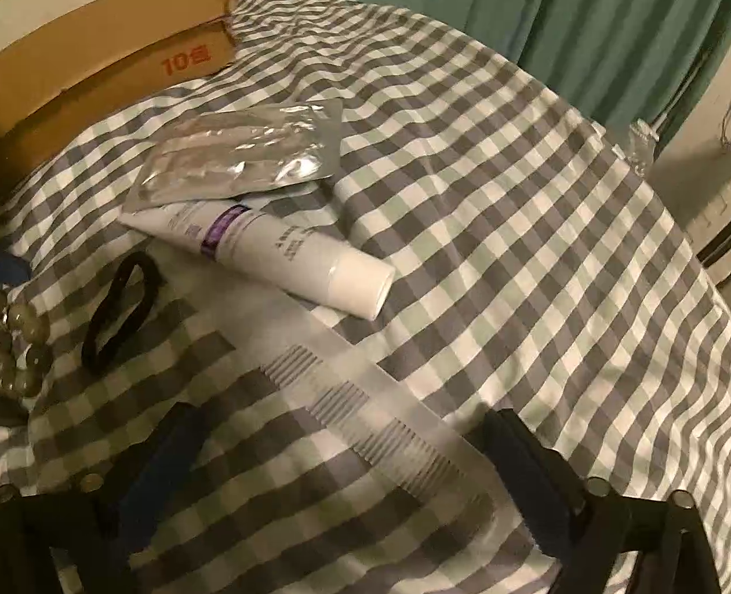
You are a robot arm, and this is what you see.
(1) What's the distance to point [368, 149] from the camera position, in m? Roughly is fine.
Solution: Approximately 0.14 metres
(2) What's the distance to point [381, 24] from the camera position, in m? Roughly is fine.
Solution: Approximately 0.20 metres
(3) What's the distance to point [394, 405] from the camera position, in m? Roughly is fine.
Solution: Approximately 0.10 metres
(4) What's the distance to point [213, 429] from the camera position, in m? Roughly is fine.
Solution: Approximately 0.09 metres
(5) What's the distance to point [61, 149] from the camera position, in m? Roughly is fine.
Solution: Approximately 0.14 metres
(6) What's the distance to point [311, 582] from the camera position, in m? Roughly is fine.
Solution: Approximately 0.07 metres
